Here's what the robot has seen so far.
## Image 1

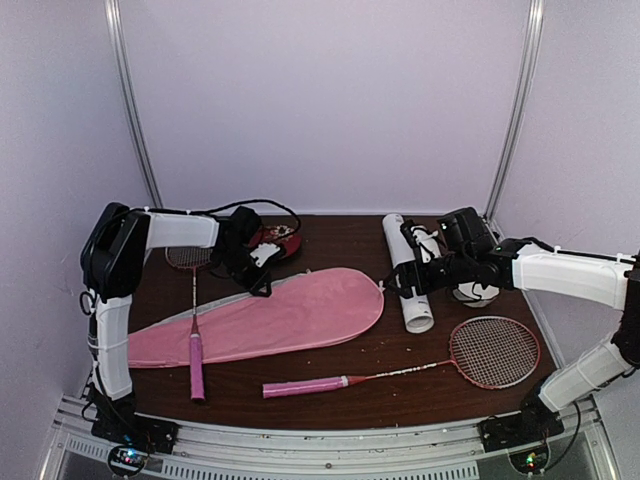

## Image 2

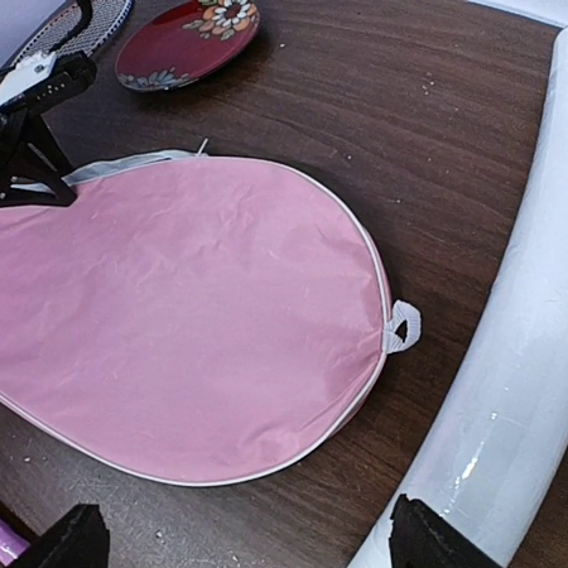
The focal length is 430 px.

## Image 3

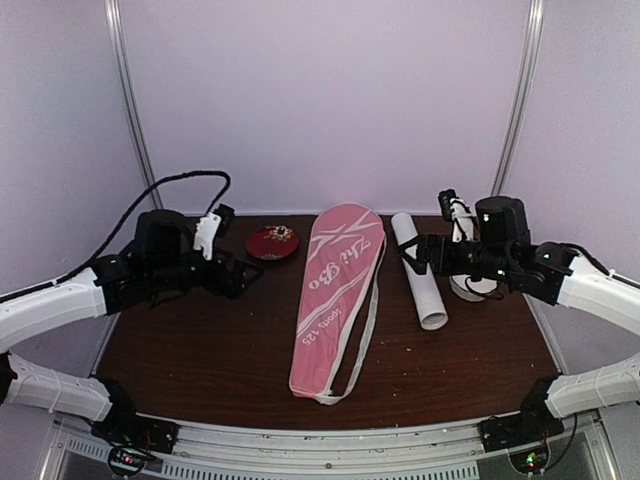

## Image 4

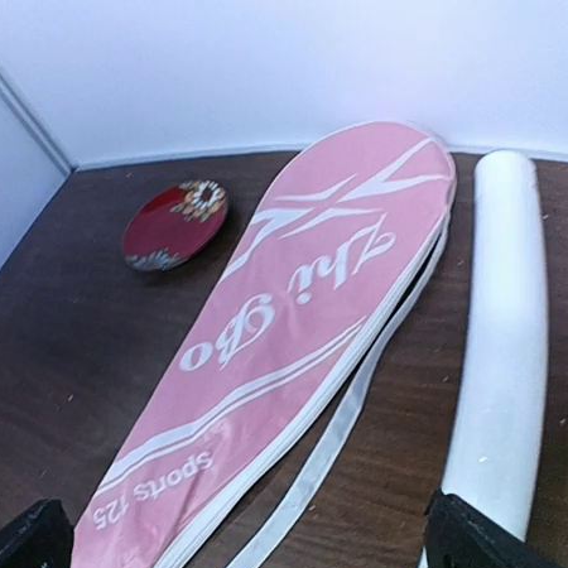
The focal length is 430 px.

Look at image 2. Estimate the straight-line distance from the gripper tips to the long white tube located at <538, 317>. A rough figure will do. About 15 cm from the long white tube located at <538, 317>.
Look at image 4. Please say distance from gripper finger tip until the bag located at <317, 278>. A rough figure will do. 33 cm away.
